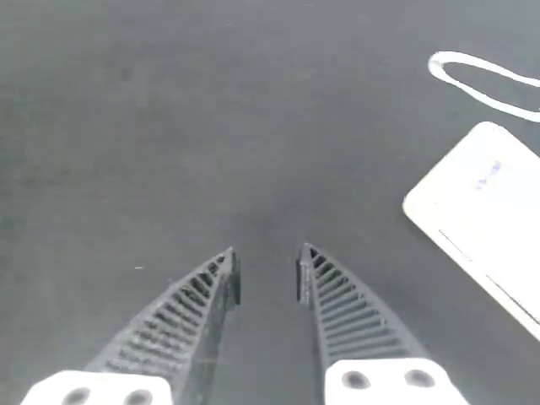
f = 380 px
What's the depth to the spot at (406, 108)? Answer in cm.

About 20 cm

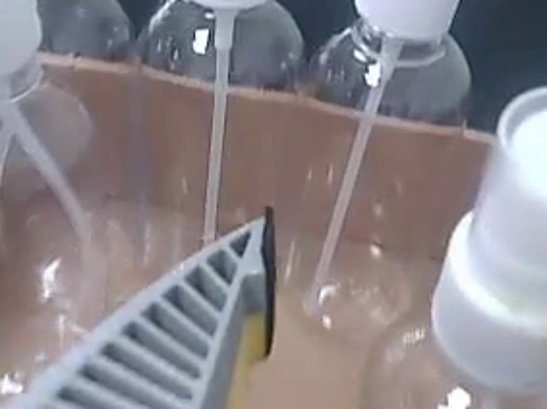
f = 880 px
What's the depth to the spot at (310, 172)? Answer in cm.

About 25 cm

